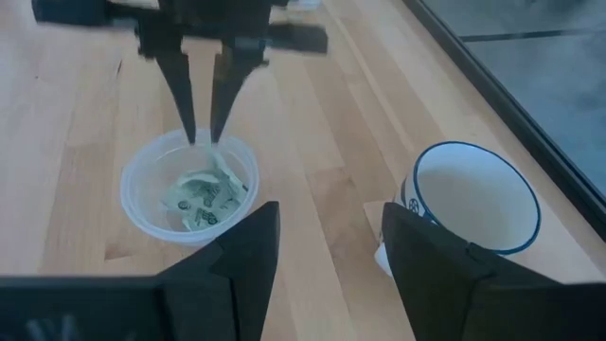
**Question:** Say whether the white mug at <466, 189> is left of the gripper.
(A) No
(B) Yes
**Answer:** A

**Question:** How far to go forward till I'm level with the white mug at <466, 189>?
(A) 0.6in
(B) 4.8in
(C) 2.4in
(D) 1.2in
**Answer:** B

